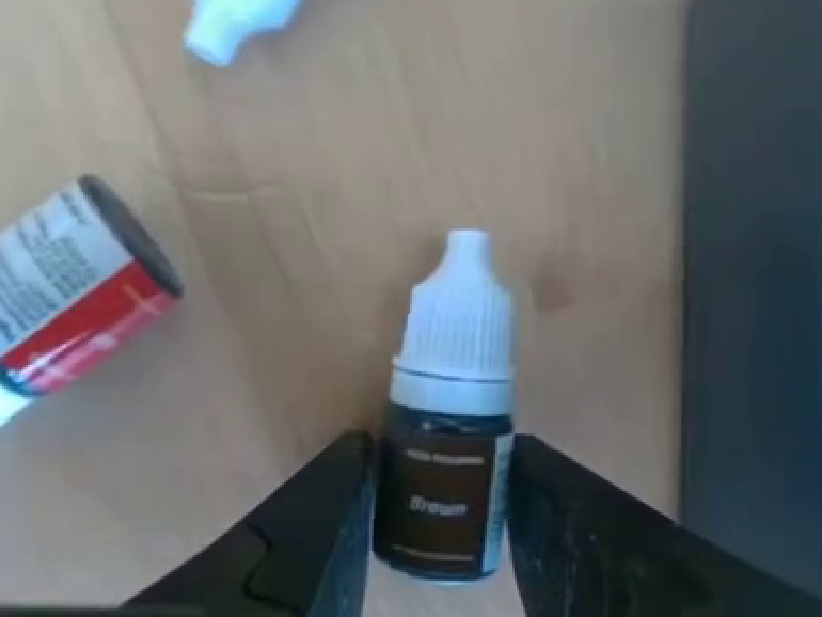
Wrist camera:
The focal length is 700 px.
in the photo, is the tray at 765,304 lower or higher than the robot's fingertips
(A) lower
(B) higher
(B) higher

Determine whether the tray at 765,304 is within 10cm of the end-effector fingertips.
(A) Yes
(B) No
(A) Yes

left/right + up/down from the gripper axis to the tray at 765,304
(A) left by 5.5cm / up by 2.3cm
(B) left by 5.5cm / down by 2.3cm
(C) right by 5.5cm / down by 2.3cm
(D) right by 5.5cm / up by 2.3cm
(D) right by 5.5cm / up by 2.3cm

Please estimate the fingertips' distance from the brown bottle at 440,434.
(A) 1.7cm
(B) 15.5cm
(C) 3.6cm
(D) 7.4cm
(A) 1.7cm

